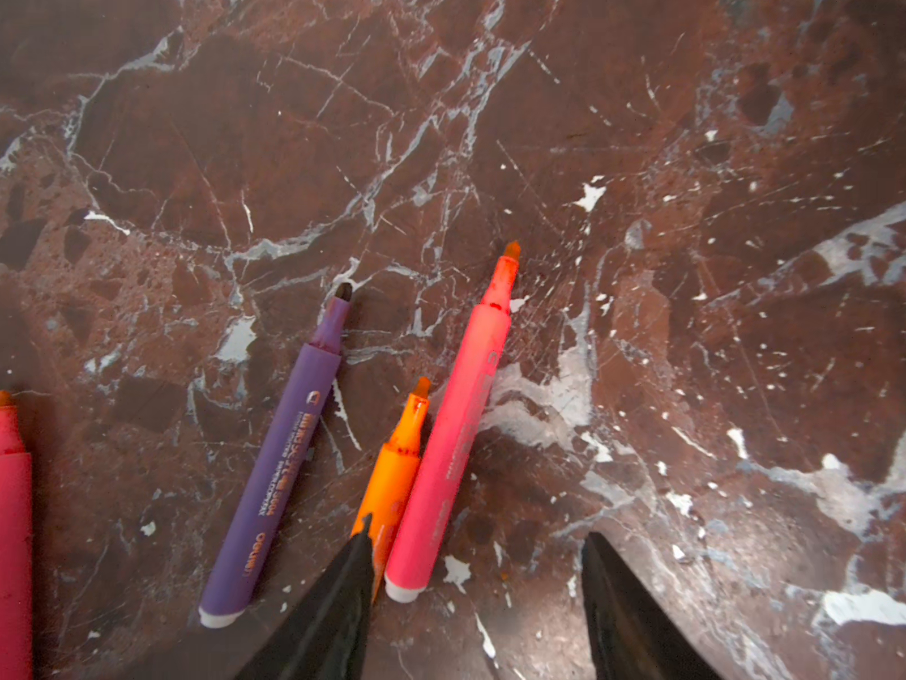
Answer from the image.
In Hebrew reading order, which of the orange pen seen at column 397, row 461 or the matte purple pen seen at column 227, row 593 would be read last? the matte purple pen
Which half of a non-mirrored copy of this photo contains the matte purple pen seen at column 227, row 593, right or left? left
